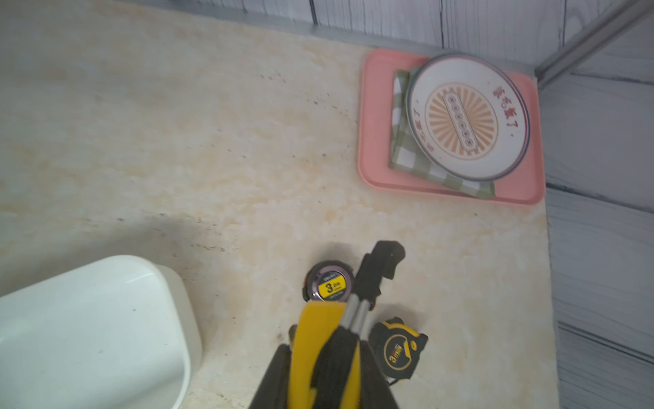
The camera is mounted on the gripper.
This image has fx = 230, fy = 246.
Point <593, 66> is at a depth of 38.0cm.
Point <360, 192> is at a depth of 34.4cm.
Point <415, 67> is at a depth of 36.5cm.
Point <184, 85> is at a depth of 34.2cm.
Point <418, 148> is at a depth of 34.0cm.
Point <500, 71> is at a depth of 36.3cm.
